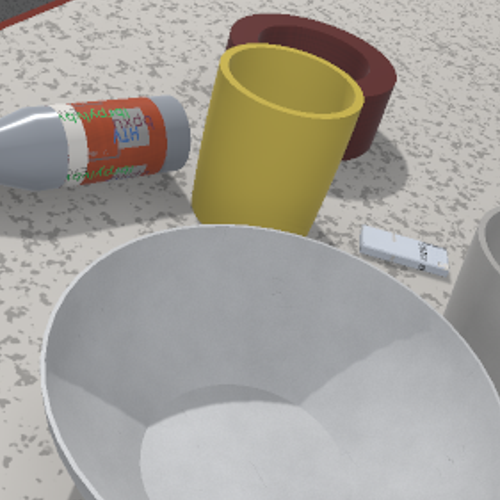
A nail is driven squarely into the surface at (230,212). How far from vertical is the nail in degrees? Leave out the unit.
86

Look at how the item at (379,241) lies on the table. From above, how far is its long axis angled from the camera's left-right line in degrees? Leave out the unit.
8

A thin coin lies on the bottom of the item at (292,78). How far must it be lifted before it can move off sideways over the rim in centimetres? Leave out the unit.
8.2

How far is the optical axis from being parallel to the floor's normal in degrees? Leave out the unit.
53

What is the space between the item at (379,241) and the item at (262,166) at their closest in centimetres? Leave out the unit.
2.9

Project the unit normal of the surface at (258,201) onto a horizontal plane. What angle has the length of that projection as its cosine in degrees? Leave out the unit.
3

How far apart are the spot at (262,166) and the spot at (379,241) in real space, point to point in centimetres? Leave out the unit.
9.5

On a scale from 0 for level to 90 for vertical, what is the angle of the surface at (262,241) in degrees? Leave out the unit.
76

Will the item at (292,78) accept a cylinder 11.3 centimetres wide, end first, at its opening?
No.

